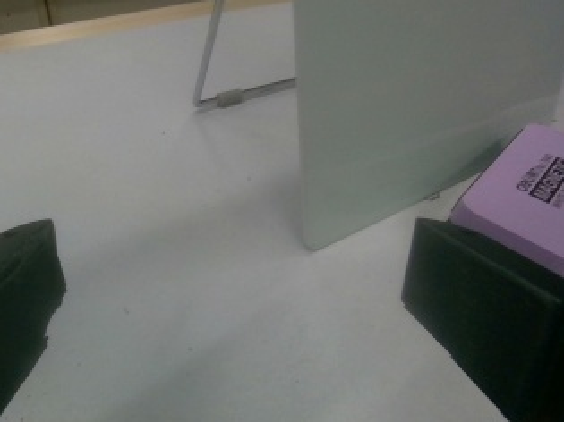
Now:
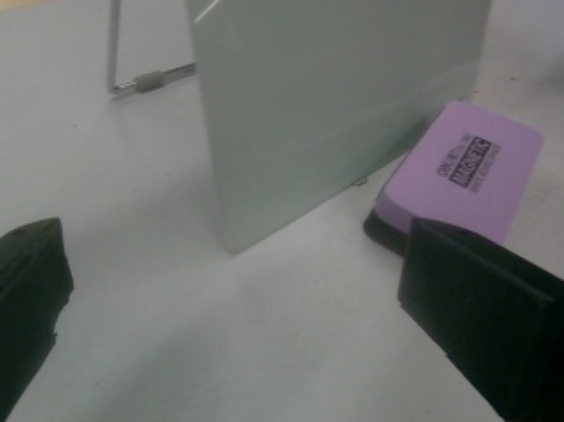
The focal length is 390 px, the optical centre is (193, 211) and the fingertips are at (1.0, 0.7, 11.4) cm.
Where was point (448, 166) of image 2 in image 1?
[528, 182]
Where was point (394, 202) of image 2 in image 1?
[473, 212]
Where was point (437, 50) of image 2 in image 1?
[517, 75]
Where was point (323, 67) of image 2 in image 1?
[407, 83]
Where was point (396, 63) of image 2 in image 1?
[475, 84]
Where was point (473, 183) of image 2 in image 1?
[556, 199]
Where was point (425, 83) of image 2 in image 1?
[502, 106]
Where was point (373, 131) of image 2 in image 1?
[448, 148]
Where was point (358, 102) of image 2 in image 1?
[437, 119]
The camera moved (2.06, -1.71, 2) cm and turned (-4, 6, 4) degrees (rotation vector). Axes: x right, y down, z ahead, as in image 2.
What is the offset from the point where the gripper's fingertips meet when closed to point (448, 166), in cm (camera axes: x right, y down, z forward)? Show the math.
Same point in image 1: (528, 182)
Lens distortion: small
Without the rotation = (528, 182) rotated by (4, -6, -4) degrees = (462, 137)
Parallax in y = 137 − 166 = -29 px
Pixels from centre = 137 − 211 = -74 px
Depth = (focal length × move down − pixels from centre × move ahead) ÷ parallax = (390 × (-1.71) − (-74) × 2) ÷ (-29) = (-666.9 − (-148)) ÷ (-29) = -518.9 ÷ (-29) = 17.9 cm
Right of the camera = (x − centre x) × depth ÷ focal length = (448 − 193) × 17.9 ÷ 390 = 11.7 cm
Down from the camera = (y − centre y) × depth ÷ focal length = (166 − 211) × 17.9 ÷ 390 = -2.1 cm
From the fingertips = (right, down, depth) − fingertips = (11.7, -2.1, 17.9) − (1.0, 0.7, 11.4) = (10.7, -2.8, 6.5) cm
Between the fingers? no
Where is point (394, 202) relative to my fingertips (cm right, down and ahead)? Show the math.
Same point in image 1: (473, 212)
Lens distortion: small
Without the rotation = (473, 212) rotated by (4, -6, -4) degrees = (415, 169)
Parallax in y = 169 − 202 = -33 px
Pixels from centre = 169 − 211 = -42 px
Depth = (focal length × move down − pixels from centre × move ahead) ÷ parallax = (390 × (-1.71) − (-42) × 2) ÷ (-33) = (-666.9 − (-84)) ÷ (-33) = -582.9 ÷ (-33) = 17.7 cm
Right of the camera = (x − centre x) × depth ÷ focal length = (394 − 193) × 17.7 ÷ 390 = 9.1 cm
Down from the camera = (y − centre y) × depth ÷ focal length = (202 − 211) × 17.7 ÷ 390 = -0.4 cm
From the fingertips = (right, down, depth) − fingertips = (9.1, -0.4, 17.7) − (1.0, 0.7, 11.4) = (8.1, -1.1, 6.3) cm
Between the fingers? no
